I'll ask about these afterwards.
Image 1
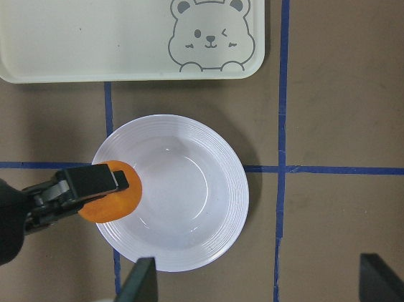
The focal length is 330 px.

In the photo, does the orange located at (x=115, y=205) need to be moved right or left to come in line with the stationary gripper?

right

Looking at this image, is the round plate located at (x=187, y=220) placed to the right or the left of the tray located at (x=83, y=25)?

right

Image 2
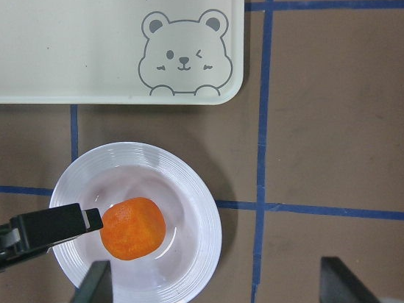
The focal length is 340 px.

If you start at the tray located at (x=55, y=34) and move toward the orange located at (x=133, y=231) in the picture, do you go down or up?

down

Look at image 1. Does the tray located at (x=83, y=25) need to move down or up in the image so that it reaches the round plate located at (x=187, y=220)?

down

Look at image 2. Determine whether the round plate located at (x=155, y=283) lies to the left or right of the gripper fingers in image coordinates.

left

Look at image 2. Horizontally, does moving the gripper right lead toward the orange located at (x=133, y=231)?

no

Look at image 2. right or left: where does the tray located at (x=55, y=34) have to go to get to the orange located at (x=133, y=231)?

right

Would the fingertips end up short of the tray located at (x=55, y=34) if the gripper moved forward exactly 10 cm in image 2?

yes

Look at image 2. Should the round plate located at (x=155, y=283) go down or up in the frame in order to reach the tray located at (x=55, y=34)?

up

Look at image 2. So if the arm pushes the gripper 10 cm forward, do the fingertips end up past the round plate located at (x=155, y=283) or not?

no

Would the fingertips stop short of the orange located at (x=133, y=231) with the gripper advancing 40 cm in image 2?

no

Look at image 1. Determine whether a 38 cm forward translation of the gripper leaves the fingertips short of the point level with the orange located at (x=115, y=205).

no

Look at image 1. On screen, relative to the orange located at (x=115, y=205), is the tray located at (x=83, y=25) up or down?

up

